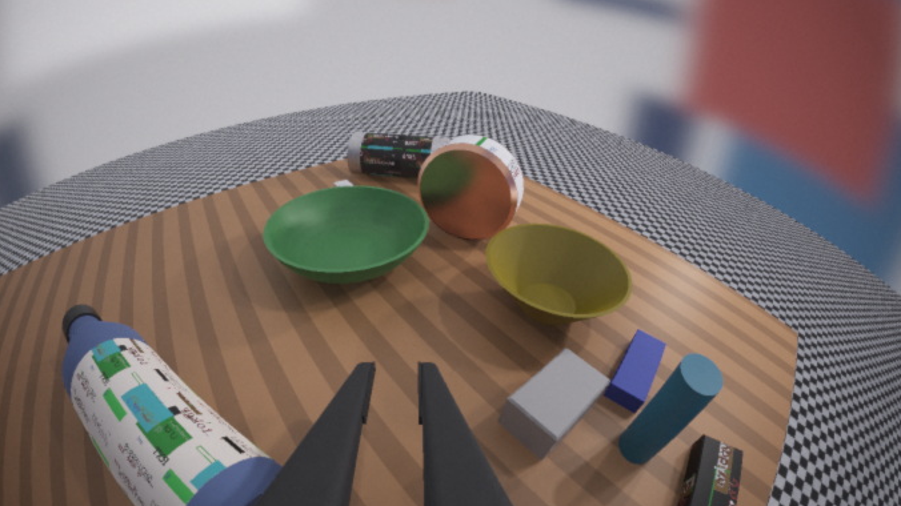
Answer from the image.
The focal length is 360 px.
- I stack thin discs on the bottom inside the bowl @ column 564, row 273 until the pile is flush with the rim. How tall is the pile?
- Around 3.4 cm
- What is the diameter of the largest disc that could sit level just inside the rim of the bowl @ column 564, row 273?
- Around 9.5 cm
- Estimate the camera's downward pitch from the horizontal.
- Around 35 degrees
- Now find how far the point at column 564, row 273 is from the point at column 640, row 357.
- Around 8.9 cm
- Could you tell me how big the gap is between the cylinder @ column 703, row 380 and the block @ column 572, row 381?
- Around 2.3 cm
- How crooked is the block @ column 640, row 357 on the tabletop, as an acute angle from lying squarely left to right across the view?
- Around 50 degrees
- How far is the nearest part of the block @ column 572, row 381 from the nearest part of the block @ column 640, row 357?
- Around 0.9 cm
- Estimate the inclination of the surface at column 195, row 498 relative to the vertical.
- Around 85 degrees
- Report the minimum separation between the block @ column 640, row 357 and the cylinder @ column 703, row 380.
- Around 0.9 cm
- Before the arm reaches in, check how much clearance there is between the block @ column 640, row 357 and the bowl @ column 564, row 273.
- Around 2.7 cm
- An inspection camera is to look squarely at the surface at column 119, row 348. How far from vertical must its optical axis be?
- Around 28 degrees
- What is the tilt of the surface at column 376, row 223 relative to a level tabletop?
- Around 37 degrees
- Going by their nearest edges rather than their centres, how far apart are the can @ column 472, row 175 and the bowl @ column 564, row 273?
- Around 1.6 cm
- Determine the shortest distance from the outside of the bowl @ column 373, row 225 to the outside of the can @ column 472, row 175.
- Around 0.8 cm
